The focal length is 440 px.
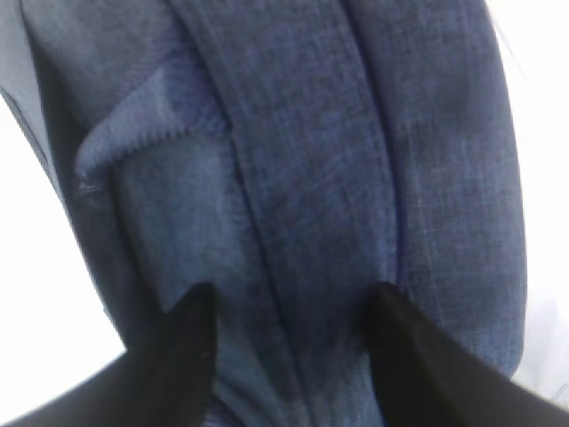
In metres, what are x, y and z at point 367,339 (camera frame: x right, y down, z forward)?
(0.022, 0.036, 0.114)

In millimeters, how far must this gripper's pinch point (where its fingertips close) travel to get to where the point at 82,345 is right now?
197

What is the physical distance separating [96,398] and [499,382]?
2.54 inches

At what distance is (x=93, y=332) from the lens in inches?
10.47

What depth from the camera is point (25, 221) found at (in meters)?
0.238

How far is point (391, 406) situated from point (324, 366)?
0.020m

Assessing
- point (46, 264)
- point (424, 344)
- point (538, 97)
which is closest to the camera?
point (424, 344)

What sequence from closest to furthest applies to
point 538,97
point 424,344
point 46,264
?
point 424,344, point 46,264, point 538,97

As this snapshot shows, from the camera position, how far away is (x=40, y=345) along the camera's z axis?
0.252 meters

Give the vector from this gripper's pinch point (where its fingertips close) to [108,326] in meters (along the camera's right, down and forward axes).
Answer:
(-0.110, 0.046, 0.149)

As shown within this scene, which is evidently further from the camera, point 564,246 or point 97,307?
point 564,246

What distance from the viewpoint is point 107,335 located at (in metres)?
0.271

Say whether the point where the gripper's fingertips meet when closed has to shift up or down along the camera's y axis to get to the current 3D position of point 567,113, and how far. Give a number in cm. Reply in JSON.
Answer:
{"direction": "up", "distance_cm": 12.8}

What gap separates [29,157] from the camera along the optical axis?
23.5cm

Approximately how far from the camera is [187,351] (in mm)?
89

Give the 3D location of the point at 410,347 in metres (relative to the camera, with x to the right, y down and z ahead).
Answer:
(0.024, 0.029, 0.085)

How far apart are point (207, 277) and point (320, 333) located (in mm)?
31

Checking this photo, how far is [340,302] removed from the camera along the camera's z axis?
0.108m

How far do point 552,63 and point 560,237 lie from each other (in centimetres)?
20.9

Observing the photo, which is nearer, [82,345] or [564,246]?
[82,345]

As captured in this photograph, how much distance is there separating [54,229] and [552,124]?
0.501 metres

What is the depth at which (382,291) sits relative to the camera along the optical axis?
10.8cm

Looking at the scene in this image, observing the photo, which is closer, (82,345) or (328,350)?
(328,350)

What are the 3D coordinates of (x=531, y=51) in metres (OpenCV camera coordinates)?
(0.250, -0.150, 0.447)

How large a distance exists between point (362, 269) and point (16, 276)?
21.3 centimetres

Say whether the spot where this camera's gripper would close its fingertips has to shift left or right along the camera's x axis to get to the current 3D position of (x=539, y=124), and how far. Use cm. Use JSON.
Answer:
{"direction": "right", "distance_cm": 27.4}

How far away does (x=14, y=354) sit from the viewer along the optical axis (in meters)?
0.246
